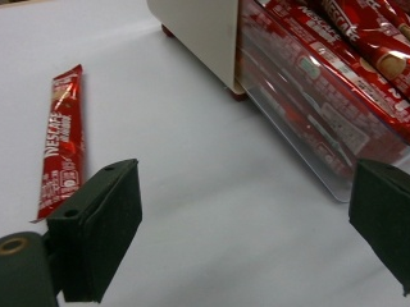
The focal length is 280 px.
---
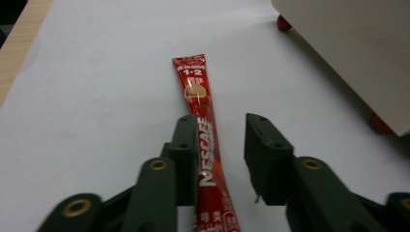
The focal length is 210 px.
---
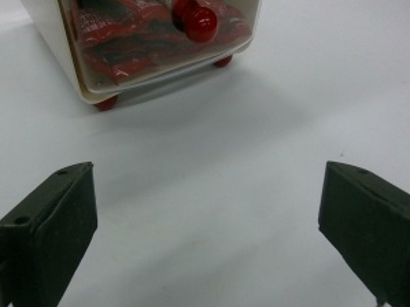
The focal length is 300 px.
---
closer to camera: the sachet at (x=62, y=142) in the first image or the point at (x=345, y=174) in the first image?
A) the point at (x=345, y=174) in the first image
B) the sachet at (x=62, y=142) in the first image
A
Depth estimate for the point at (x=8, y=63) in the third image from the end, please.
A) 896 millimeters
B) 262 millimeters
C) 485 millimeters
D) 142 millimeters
B
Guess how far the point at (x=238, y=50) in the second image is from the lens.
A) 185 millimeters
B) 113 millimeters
A
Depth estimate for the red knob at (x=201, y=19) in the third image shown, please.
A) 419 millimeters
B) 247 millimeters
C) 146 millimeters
C
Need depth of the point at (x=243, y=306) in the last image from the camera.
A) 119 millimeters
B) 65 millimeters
A
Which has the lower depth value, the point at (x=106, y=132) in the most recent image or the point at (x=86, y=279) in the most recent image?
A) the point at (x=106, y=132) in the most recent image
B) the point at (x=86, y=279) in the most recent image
B
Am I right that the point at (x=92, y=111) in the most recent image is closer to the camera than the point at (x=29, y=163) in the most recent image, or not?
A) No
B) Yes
A
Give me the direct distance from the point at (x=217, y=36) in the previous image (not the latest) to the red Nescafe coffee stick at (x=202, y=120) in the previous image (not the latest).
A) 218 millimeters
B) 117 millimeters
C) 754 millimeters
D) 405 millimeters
B
